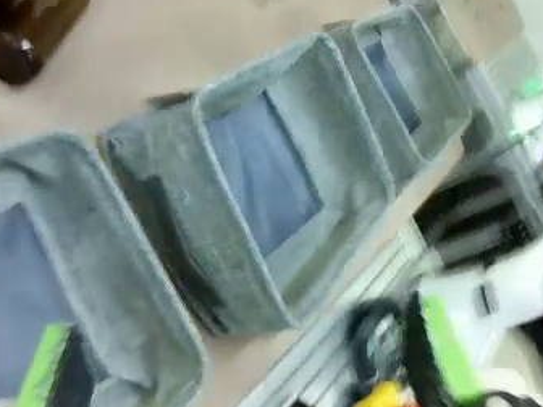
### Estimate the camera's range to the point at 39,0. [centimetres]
45.5 cm

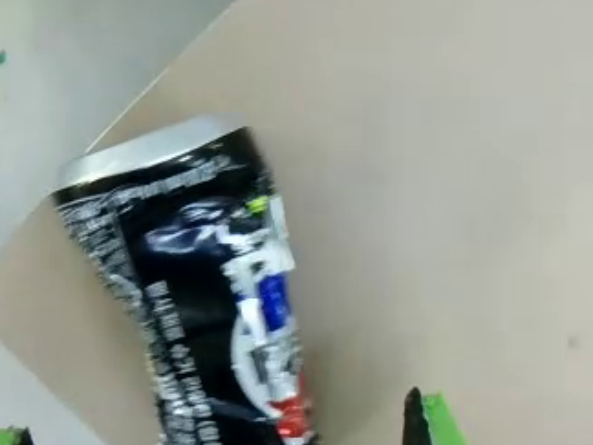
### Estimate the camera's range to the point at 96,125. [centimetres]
103.2 cm

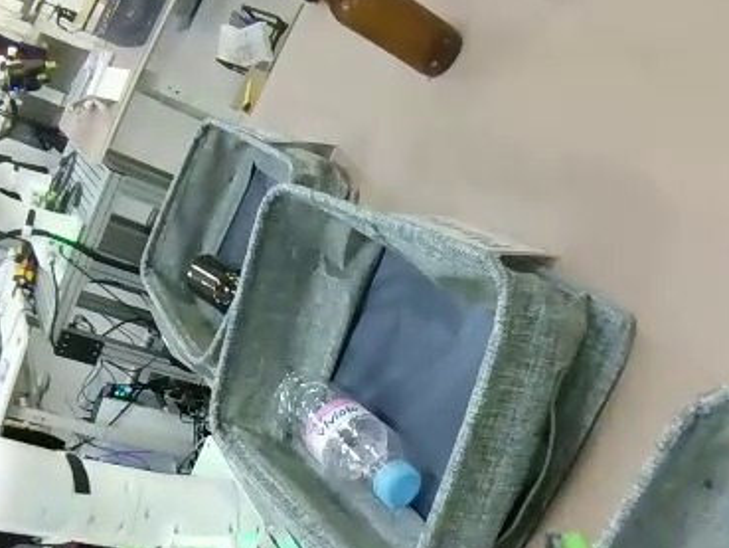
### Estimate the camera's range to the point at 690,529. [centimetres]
31.6 cm

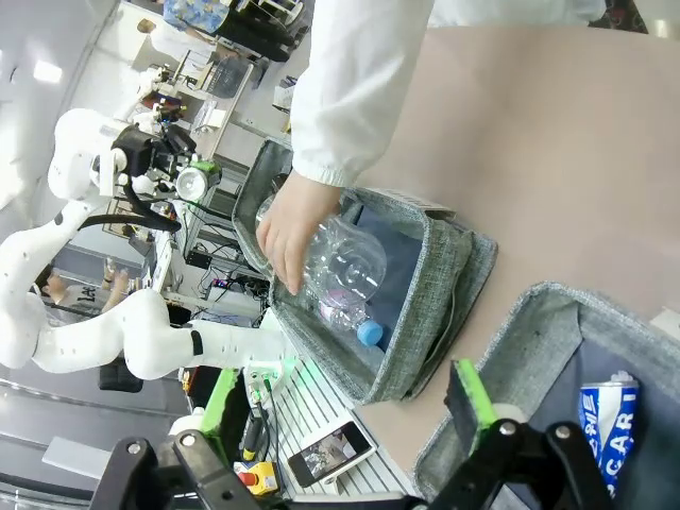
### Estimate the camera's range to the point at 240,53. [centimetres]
382.9 cm

